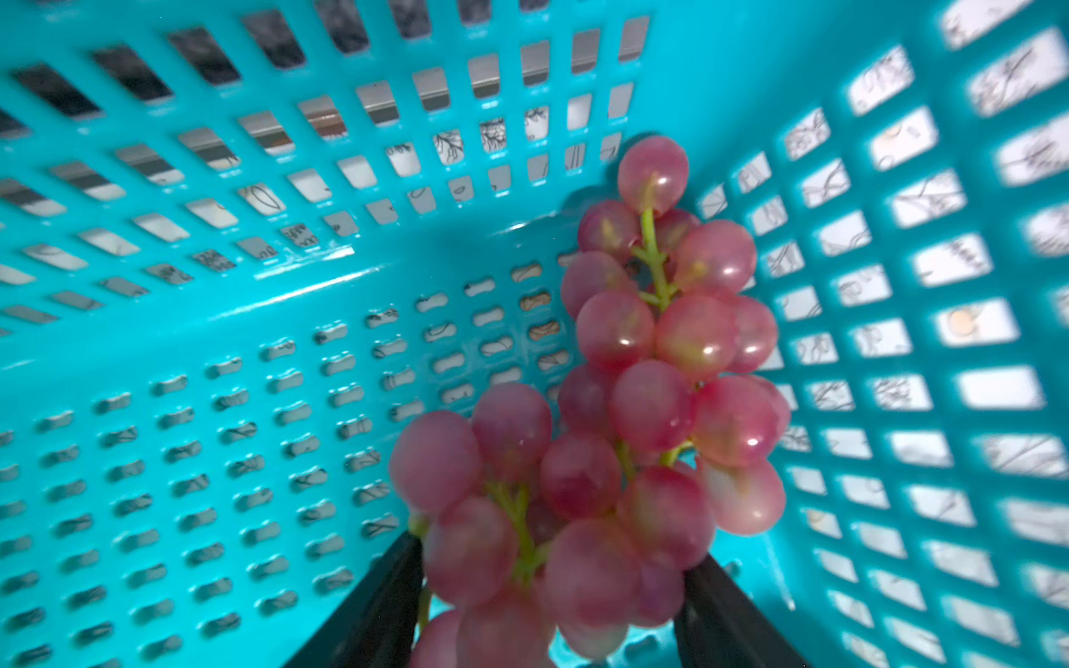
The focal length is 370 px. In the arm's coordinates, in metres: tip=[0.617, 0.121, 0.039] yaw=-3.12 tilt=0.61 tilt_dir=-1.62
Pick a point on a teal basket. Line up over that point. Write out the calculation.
Teal basket: pixel (198, 121)
Where the gripper would land: (541, 550)
Error right in the image ≈ -0.074 m
Error up in the image ≈ 0.088 m
Image right, in the arm's axes = (cos(yaw), sin(yaw)) = (cos(-3.12), sin(-3.12)) = (-1.000, -0.022)
Image up, in the arm's axes = (-sin(yaw), cos(yaw)) = (0.022, -1.000)
Move = error right · image right + error up · image up = -0.074 · (-1.000, -0.022) + 0.088 · (0.022, -1.000) = (0.076, -0.086) m
Goal = tip + move = (0.617, 0.121) + (0.076, -0.086) = (0.693, 0.035) m
Length of the move = √(0.076² + (-0.086)²) = 0.115 m
Lined up already (within 0.02 m)? 0.115 ≥ 0.02, so no
